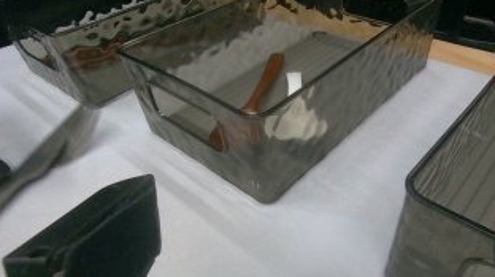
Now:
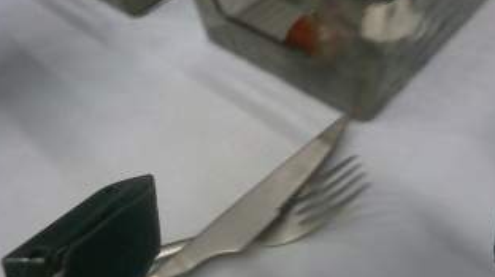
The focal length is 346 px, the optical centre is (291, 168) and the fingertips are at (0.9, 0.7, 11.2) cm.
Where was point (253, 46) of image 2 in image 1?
[183, 139]
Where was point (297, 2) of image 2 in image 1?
[208, 112]
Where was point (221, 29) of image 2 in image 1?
[159, 124]
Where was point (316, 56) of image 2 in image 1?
[225, 151]
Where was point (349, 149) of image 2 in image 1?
[252, 227]
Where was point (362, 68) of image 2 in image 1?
[257, 163]
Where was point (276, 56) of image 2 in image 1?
[199, 148]
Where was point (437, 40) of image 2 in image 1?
[332, 138]
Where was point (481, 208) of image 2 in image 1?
out of view
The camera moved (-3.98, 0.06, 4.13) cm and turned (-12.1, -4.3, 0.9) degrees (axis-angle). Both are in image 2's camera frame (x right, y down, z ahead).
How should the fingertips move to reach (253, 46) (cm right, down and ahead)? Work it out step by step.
Same point in image 1: (183, 139)
Lens distortion: small
Without the rotation = (183, 139) rotated by (12.1, 4.3, -0.9) degrees = (206, 66)
Shift in x = 206 - 253 = -47 px
Pixels from centre = 206 - 291 = -85 px
Depth = (focal length · move right - pixels from centre · move ahead) / shift = (346 · (-3.98) - (-85) · 4.13) / (-47) = (-1377.08 - (-351.05)) / (-47) = -1026.03 / (-47) = 21.8 cm
Right of the camera = (x - centre x) · depth / focal length = (253 - 291) · 21.8 / 346 = -2.4 cm
Down from the camera = (y - centre y) · depth / focal length = (46 - 168) · 21.8 / 346 = -7.7 cm
From the fingertips = (right, down, depth) - fingertips = (-2.4, -7.7, 21.8) - (0.9, 0.7, 11.2) = (-3.3, -8.4, 10.6) cm
Is that point where the fingertips would close? no
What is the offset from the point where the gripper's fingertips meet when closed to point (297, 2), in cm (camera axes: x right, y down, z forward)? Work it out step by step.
Same point in image 1: (208, 112)
Lens distortion: small
Without the rotation = (208, 112) rotated by (12.1, 4.3, -0.9) degrees = (230, 36)
Shift in x = 230 - 297 = -67 px
Pixels from centre = 230 - 291 = -61 px
Depth = (focal length · move right - pixels from centre · move ahead) / shift = (346 · (-3.98) - (-61) · 4.13) / (-67) = (-1377.08 - (-251.93)) / (-67) = -1125.15 / (-67) = 16.8 cm
Right of the camera = (x - centre x) · depth / focal length = (297 - 291) · 16.8 / 346 = 0.3 cm
Down from the camera = (y - centre y) · depth / focal length = (2 - 168) · 16.8 / 346 = -8.1 cm
From the fingertips = (right, down, depth) - fingertips = (0.3, -8.1, 16.8) - (0.9, 0.7, 11.2) = (-0.6, -8.8, 5.6) cm
Is that point where the fingertips would close? no
